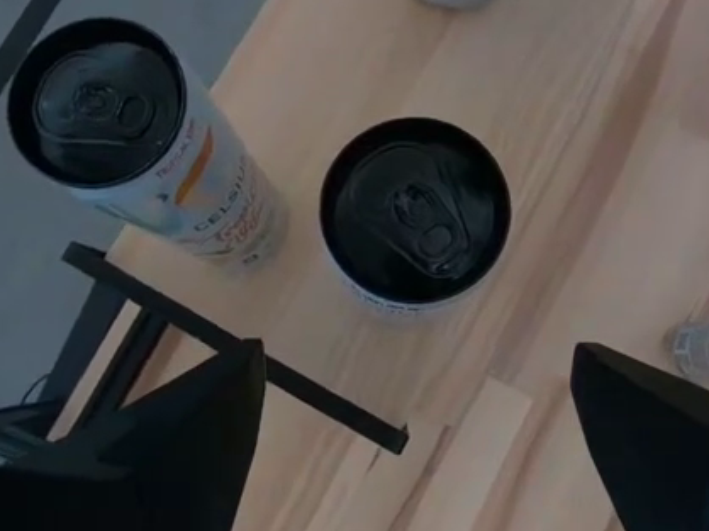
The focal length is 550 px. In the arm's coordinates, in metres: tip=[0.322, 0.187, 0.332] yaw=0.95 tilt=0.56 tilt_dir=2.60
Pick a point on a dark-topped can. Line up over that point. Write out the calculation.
Dark-topped can: pixel (121, 129)
Spot straight below the gripper: (421, 388)
Gap right in the image: about -0.090 m
Gap up in the image: about 0.073 m
Image right, in the arm's axes = (cos(yaw), sin(yaw)) = (cos(0.95), sin(0.95)) = (0.582, 0.813)
Image up, in the arm's axes = (-sin(yaw), cos(yaw)) = (-0.813, 0.582)
Move = gap right * image right + gap up * image up = -0.090 * (0.582, 0.813) + 0.073 * (-0.813, 0.582) = (-0.112, -0.031) m
New position = tip + move = (0.322, 0.187) + (-0.112, -0.031) = (0.210, 0.156) m
Length of the move = sqrt((-0.112)^2 + (-0.031)^2) = 0.116 m
Lined up to begin with (within 0.02 m)? 0.116 >= 0.02, so no
